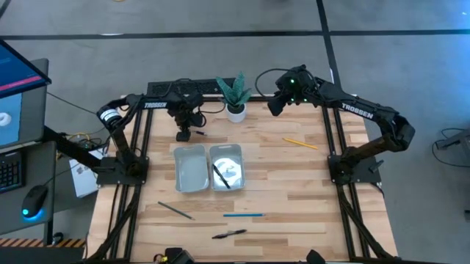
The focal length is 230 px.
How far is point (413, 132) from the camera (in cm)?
67.1
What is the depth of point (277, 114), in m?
0.859
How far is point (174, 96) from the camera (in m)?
0.885
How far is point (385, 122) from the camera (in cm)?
65.0
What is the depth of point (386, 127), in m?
0.661
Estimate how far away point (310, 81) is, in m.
0.758
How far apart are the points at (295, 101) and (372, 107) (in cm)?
24.7
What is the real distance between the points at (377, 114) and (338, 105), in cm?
11.2
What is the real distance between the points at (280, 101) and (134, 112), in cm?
50.8
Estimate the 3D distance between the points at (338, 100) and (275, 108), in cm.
21.9
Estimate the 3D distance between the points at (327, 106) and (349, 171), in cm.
33.8
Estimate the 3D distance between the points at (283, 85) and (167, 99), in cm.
42.1
